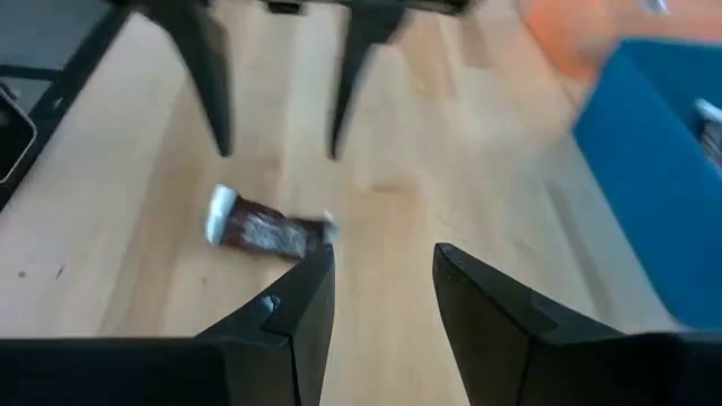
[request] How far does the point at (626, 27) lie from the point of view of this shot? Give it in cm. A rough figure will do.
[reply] 29 cm.
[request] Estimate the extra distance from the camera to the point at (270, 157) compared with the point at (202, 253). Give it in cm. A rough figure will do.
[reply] That's about 4 cm.
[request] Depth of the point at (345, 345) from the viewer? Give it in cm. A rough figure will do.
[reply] Somewhere near 17 cm.
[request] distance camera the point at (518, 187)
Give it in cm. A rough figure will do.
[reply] I'd say 25 cm.
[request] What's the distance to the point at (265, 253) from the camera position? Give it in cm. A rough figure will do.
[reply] The camera is 19 cm from the point at (265, 253).
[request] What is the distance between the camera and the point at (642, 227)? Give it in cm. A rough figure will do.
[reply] That's 22 cm.
